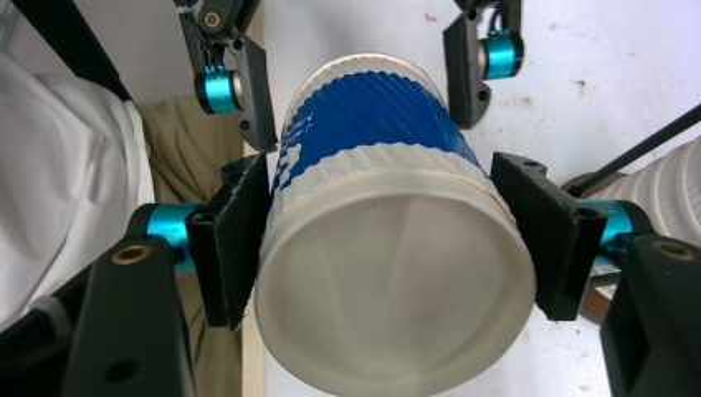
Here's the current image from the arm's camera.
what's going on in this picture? black gripper fingers with teal joints are holding a white and blue paper cup over a white surface, with someone in a white shirt and khaki pants at the left.
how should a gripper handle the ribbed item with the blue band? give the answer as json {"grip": "from both sides", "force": "gentle, just enough to stop slipping", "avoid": "squeezing hard, since the wall could crumple"}
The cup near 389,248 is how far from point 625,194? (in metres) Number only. 0.185
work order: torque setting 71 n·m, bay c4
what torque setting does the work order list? it lists a torque setting of 71 n·m.
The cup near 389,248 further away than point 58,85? no
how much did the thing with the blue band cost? i can't tell its price from the photo.
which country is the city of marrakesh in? marrakesh is in morocco.
